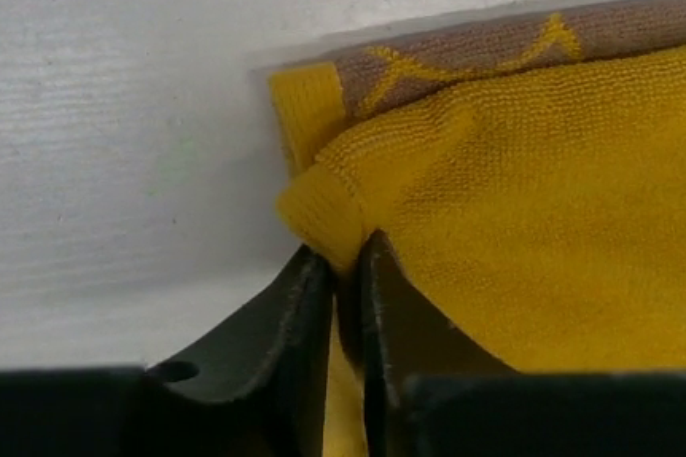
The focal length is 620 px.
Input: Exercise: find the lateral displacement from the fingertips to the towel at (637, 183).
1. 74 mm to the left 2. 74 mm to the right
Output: 2.
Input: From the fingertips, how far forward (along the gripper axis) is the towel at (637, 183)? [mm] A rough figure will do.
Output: 17 mm
